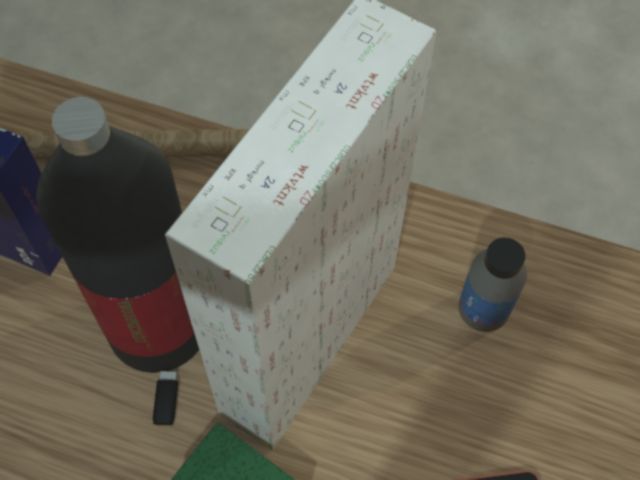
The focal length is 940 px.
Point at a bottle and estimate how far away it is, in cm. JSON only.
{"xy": [118, 235], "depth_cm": 58.5}
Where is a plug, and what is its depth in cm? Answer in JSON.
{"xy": [165, 399], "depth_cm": 77.5}
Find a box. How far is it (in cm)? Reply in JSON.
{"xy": [304, 218], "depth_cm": 50.6}
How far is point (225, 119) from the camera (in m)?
1.700
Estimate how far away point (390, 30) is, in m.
0.551
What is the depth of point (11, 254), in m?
0.828
